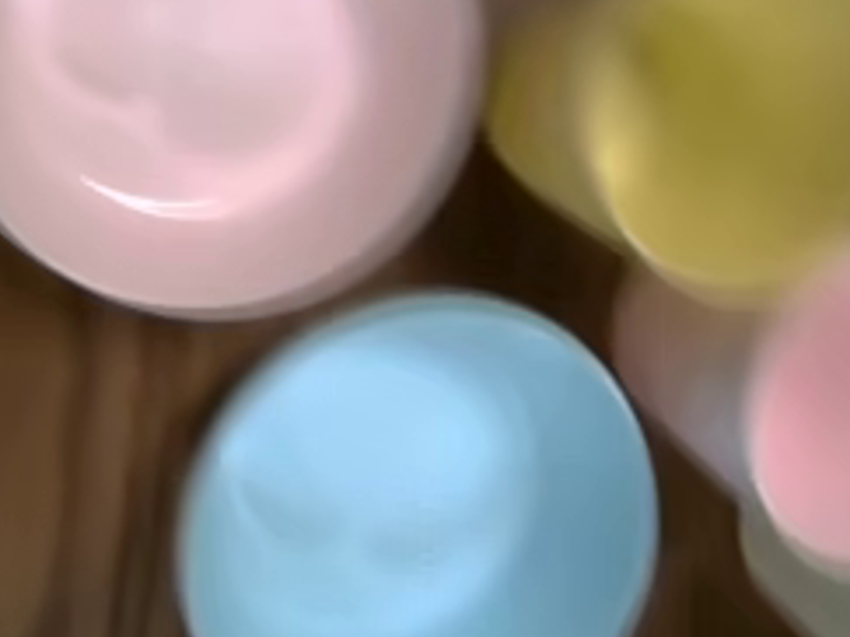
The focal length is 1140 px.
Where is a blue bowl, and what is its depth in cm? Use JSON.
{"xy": [421, 498], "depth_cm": 31.9}
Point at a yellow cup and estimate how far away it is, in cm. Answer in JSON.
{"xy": [701, 103], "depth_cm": 27.5}
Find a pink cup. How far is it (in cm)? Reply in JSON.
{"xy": [197, 1], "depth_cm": 28.9}
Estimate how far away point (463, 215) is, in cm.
31.4
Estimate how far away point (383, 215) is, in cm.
30.8
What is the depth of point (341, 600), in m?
0.316
